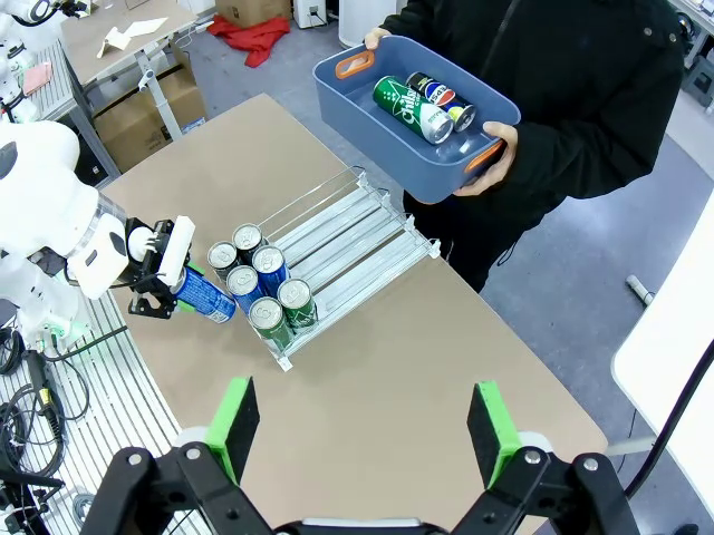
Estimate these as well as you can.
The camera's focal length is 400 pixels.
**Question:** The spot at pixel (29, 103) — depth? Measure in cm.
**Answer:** ~121.0 cm

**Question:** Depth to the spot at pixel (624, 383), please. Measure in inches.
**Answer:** ~26.5 in

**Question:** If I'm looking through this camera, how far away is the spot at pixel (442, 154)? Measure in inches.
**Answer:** ~22.9 in

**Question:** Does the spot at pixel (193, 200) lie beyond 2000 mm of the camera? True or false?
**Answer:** false

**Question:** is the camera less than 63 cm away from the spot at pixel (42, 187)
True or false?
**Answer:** true

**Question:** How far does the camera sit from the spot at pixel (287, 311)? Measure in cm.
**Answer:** ~61.7 cm

